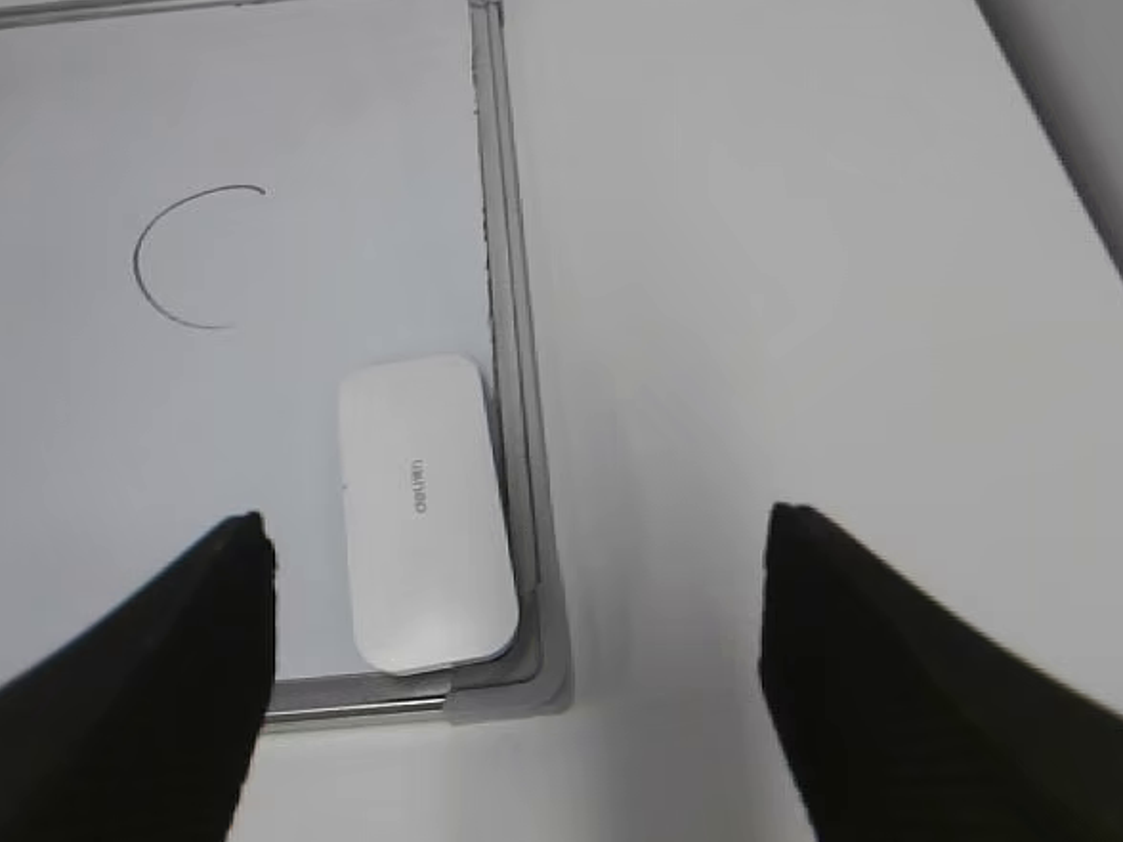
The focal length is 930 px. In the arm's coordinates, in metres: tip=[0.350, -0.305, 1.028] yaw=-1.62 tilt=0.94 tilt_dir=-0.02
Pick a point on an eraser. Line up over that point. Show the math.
Eraser: at (421, 512)
Spot straight below the gripper: (538, 778)
Error right in the image ≈ -0.039 m
Error up in the image ≈ 0.087 m
Image right, in the arm's axes = (cos(yaw), sin(yaw)) = (cos(-1.62), sin(-1.62)) = (-0.049, -0.999)
Image up, in the arm's axes = (-sin(yaw), cos(yaw)) = (0.999, -0.049)
Move = error right * image right + error up * image up = -0.039 * (-0.049, -0.999) + 0.087 * (0.999, -0.049) = (0.089, 0.035) m
Goal = tip + move = (0.350, -0.305) + (0.089, 0.035) = (0.439, -0.270) m
Length of the move = sqrt(0.089^2 + 0.035^2) = 0.096 m
Lined up to begin with (within 0.02 m)? 0.096 >= 0.02, so no
